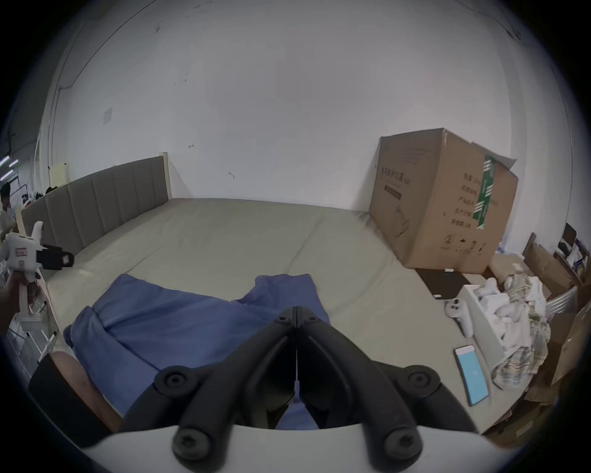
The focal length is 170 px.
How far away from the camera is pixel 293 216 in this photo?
0.909 metres

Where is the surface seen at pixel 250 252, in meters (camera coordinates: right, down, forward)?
(-0.151, 0.053, 0.576)

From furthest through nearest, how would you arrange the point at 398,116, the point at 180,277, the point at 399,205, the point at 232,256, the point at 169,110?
the point at 169,110
the point at 398,116
the point at 399,205
the point at 232,256
the point at 180,277

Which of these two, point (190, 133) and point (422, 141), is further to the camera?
point (190, 133)

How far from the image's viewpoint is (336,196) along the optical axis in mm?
1077

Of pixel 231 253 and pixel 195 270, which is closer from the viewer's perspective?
pixel 195 270

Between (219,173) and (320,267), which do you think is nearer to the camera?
(320,267)

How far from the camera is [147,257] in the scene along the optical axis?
48.1cm

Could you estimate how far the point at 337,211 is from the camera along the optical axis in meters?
1.026

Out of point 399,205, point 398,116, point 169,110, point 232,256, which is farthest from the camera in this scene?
point 169,110

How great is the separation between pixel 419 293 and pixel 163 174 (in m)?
1.655

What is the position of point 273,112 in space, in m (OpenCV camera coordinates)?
(-0.130, -0.748, 0.882)

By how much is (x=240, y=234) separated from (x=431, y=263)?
765mm

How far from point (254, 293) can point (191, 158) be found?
1.161m

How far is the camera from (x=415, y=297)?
0.416 m

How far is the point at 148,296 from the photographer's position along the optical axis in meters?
0.331

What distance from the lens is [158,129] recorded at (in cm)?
94.0

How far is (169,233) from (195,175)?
65.4 centimetres

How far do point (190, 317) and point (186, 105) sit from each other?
4.495 ft

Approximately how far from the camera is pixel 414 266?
0.547 meters

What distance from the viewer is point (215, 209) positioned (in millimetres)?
936

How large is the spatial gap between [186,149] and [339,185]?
1.117 meters

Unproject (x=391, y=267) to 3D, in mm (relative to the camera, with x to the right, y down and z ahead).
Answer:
(336, 106, 549)
